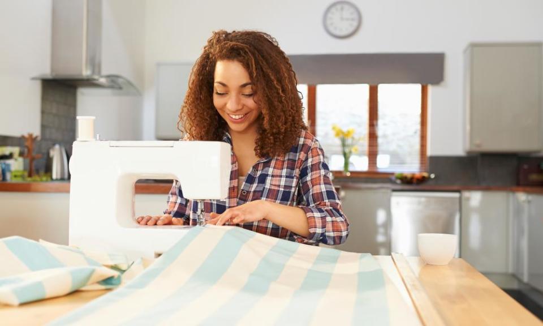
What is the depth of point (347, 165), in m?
5.121
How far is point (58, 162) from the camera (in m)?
4.156
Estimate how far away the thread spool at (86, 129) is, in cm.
139.5
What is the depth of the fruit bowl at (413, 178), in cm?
487.9
